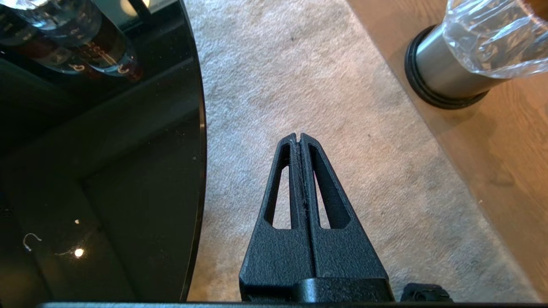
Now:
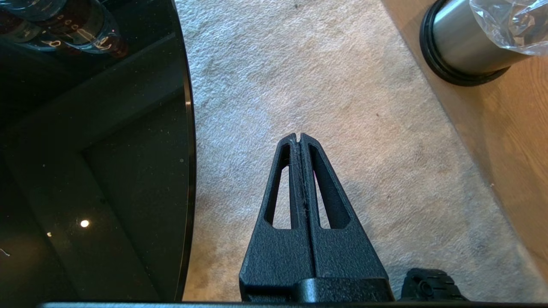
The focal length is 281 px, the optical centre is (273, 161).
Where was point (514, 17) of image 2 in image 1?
[480, 46]
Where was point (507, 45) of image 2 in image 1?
[477, 70]
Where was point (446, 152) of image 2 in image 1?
[435, 170]
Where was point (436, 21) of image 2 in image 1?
[419, 52]
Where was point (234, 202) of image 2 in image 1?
[234, 219]
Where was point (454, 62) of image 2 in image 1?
[437, 88]
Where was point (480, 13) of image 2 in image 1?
[452, 43]
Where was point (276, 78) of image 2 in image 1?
[274, 102]
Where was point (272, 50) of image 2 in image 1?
[271, 77]
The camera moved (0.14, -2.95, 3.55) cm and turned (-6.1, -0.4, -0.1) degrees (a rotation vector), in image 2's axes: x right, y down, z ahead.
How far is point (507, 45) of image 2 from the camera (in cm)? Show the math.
Same point in image 1: (477, 70)
Lens distortion: small
Without the rotation = (477, 70) rotated by (6.1, 0.4, 0.1) degrees = (489, 35)
Disparity in x = 489 - 507 = -18 px
Pixels from centre = 489 - 273 = 216 px
Depth = (focal length · move right - pixels from centre · move ahead) / disparity = (281 · 0.14 - 216 · 3.55) / (-18) = (39.34 - 766.8) / (-18) = -727.46 / (-18) = 40.4 cm
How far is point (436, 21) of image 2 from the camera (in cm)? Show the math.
Same point in image 1: (419, 52)
Lens distortion: small
Without the rotation = (419, 52) rotated by (6.1, 0.4, 0.1) degrees = (429, 16)
Disparity in x = 429 - 436 = -7 px, too small to triangulate
Estimated depth ≈ 63.4 cm
